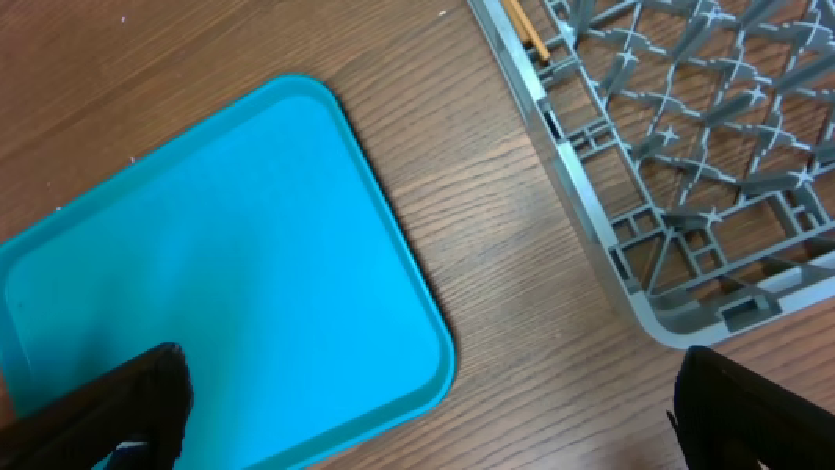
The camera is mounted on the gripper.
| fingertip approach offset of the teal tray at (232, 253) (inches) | 12.4 |
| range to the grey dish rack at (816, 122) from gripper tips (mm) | 389 |
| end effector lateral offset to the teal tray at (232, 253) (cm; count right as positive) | -18.0 |
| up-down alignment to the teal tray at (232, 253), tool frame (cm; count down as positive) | 17.2 |
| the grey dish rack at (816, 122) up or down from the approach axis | down |
